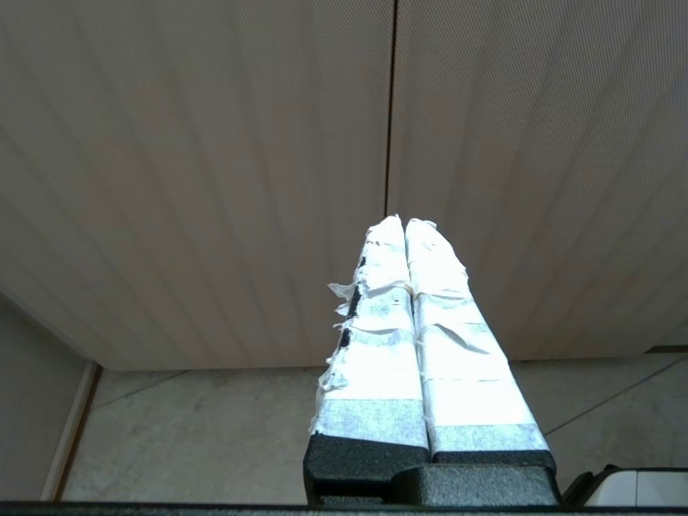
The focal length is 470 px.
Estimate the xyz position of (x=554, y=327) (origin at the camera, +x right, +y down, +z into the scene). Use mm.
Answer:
(290, 95, 625)

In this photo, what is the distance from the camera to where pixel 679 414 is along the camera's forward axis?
70.1cm

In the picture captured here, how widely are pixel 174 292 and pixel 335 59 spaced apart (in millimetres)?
349

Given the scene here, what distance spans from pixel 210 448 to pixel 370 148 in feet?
1.805

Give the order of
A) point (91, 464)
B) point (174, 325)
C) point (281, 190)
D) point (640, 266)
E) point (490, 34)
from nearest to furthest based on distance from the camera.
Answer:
point (490, 34) < point (281, 190) < point (640, 266) < point (174, 325) < point (91, 464)

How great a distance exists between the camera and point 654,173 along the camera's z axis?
38.4 centimetres

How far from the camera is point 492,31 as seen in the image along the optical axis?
0.939 feet

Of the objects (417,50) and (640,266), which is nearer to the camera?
(417,50)

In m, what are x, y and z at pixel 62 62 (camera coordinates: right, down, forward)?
(-0.179, -0.125, 0.306)

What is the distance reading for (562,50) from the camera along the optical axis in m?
0.295

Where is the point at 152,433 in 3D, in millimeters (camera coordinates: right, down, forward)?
(-291, 269, 721)

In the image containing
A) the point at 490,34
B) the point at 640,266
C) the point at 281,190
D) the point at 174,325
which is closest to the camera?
the point at 490,34

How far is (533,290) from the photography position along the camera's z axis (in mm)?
545

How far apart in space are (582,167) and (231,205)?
0.991 feet

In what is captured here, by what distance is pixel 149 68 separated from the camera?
0.309m

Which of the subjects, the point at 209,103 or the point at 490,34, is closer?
the point at 490,34

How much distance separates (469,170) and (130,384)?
65.0 centimetres

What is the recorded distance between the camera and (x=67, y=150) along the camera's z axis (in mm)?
368

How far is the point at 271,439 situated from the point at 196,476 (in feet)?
0.383

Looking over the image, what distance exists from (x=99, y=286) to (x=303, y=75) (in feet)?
1.196

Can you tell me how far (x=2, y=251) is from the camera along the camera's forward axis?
1.575 ft

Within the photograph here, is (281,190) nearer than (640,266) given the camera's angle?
Yes

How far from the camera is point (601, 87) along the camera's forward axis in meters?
0.317
